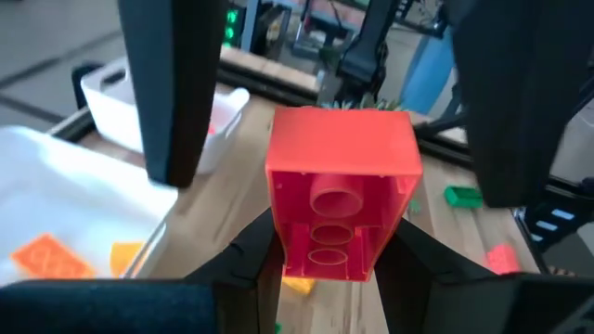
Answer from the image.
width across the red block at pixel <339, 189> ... 3 cm.
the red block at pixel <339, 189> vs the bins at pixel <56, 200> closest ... The red block.
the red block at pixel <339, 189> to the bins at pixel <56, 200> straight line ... 40 cm.
